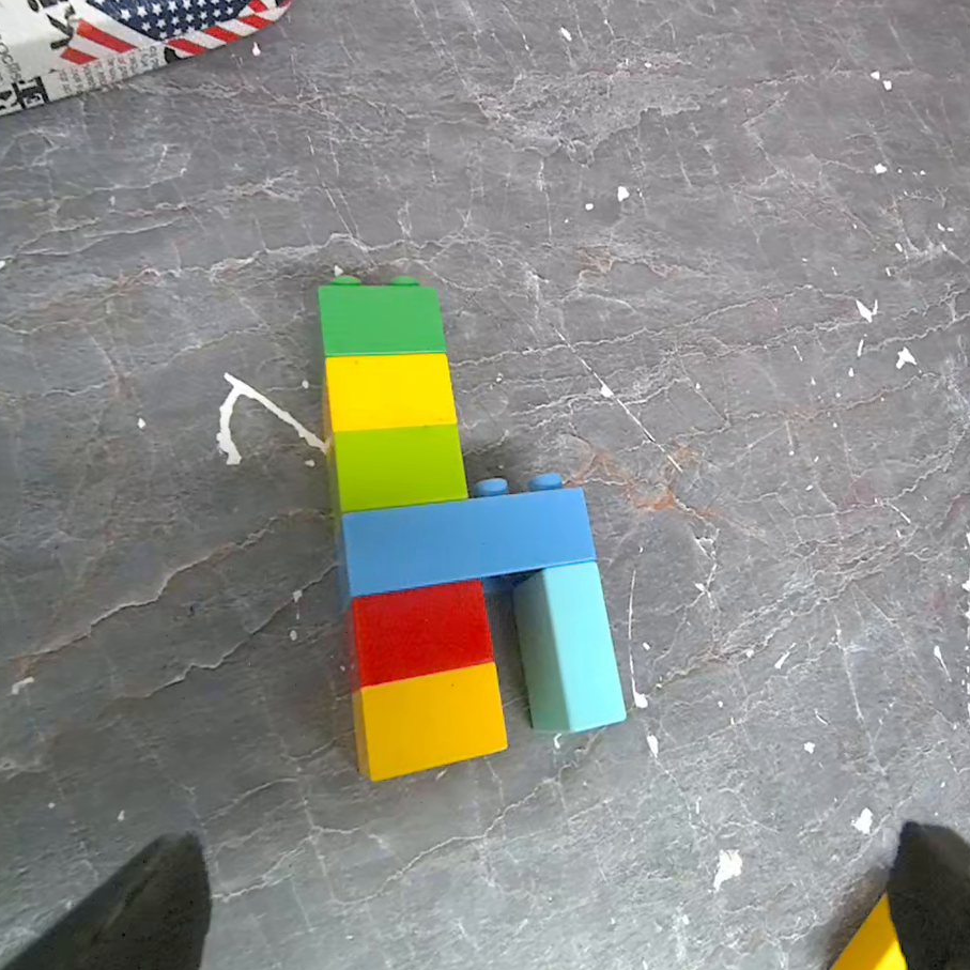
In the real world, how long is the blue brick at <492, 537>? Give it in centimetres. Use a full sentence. The longest side of the blue brick at <492, 537> is approximately 6.3 centimetres.
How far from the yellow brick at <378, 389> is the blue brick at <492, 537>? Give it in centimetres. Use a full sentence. The blue brick at <492, 537> and the yellow brick at <378, 389> sit about 4.6 centimetres from each other.
